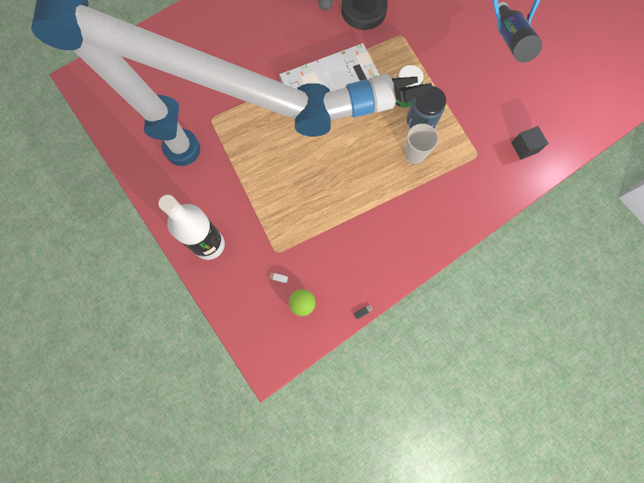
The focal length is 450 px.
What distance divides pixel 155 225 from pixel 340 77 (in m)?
0.60

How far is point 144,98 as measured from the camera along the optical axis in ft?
2.85

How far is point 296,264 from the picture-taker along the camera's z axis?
3.465ft

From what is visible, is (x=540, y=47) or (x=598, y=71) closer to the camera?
(x=540, y=47)

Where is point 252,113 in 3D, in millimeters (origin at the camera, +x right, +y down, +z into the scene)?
(-180, -331, 1151)

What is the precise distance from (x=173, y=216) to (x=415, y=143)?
625 millimetres

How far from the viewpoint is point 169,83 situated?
3.852ft

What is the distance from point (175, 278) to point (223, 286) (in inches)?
30.64

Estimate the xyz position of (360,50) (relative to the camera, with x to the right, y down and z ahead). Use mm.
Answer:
(101, -500, 1171)

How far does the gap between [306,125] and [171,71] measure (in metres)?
0.25

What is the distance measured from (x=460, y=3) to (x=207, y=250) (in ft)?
3.17

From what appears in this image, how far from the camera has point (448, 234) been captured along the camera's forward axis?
1076 millimetres

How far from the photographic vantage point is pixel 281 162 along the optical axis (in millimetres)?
1118

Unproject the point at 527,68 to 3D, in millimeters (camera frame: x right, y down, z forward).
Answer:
(545, -460, 1191)

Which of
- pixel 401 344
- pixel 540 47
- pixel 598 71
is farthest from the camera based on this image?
pixel 401 344

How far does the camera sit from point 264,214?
1084 millimetres

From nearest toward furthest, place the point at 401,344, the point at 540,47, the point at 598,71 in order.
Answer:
the point at 540,47 < the point at 598,71 < the point at 401,344

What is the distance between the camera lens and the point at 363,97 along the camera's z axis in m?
0.81

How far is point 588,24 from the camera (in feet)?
4.02

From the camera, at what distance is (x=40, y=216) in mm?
1800

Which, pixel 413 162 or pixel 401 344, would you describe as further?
pixel 401 344

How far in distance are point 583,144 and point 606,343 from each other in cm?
93.5

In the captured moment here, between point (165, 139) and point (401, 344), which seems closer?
point (165, 139)
